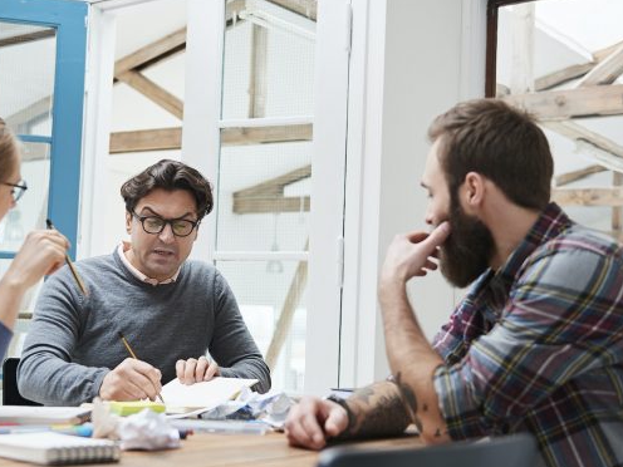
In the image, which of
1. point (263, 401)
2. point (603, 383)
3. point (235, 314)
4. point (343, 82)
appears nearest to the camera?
point (603, 383)

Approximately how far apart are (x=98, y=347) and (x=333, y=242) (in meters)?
1.48

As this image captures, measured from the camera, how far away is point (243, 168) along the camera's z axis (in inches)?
165

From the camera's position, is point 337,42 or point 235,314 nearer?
point 235,314

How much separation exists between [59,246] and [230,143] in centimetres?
233

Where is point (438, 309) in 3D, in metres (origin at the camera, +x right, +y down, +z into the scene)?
(0.50, 0.30, 4.10)

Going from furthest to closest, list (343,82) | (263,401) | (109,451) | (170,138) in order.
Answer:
(170,138) > (343,82) > (263,401) > (109,451)

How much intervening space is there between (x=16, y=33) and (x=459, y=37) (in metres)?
1.96

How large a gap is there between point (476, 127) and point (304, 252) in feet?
7.35

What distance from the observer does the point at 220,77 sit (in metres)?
4.27

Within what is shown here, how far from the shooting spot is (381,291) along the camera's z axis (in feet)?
6.19

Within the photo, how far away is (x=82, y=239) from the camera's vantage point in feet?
15.9

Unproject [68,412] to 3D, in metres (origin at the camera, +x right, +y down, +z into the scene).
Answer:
(-0.45, 0.33, 1.88)

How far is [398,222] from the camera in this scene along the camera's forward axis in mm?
3953

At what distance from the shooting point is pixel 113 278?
107 inches

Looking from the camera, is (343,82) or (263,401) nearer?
(263,401)

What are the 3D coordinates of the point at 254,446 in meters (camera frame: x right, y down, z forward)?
(-0.09, 0.34, 1.63)

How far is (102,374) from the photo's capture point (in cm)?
227

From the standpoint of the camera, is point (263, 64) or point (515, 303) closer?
point (515, 303)

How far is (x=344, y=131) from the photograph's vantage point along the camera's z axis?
3954mm

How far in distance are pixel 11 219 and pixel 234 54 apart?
1241 mm

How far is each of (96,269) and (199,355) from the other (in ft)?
1.19

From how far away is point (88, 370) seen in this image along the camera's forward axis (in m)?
2.28
